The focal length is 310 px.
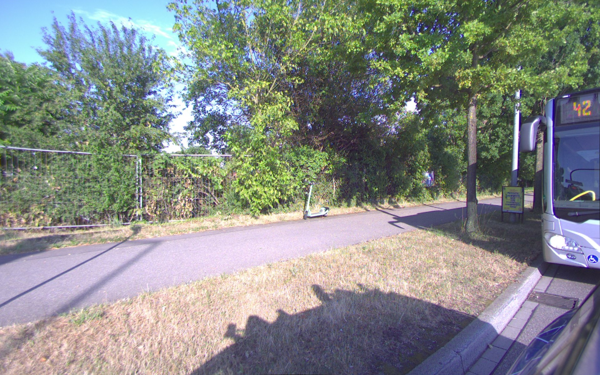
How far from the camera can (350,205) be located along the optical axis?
12358 millimetres

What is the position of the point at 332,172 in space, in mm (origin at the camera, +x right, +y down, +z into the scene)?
(1418, -430, 11885)

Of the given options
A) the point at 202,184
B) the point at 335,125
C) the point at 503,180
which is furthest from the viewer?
the point at 503,180

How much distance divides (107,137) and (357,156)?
30.1ft

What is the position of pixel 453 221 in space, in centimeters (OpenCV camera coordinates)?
(517, 118, 1018)

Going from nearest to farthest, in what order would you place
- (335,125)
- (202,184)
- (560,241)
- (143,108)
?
(560,241) < (143,108) < (202,184) < (335,125)

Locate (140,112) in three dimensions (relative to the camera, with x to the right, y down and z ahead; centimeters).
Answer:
(-424, -186, 847)

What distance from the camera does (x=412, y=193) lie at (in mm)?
16130

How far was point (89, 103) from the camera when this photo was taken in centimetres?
776

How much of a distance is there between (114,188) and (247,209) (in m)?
3.45

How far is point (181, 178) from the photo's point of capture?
9.19 meters

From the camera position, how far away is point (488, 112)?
1285cm

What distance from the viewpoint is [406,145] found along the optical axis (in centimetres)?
1433

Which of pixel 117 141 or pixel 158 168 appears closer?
pixel 117 141

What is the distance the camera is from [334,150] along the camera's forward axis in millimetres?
11383

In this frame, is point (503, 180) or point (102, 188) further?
point (503, 180)

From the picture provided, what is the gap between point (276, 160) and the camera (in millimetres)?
8508

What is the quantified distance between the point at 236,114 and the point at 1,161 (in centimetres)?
695

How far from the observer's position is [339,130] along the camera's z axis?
11848mm

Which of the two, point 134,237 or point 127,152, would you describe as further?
point 127,152

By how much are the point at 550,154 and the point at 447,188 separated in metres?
14.9

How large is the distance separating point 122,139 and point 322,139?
6.76m

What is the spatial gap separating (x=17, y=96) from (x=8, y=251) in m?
4.28
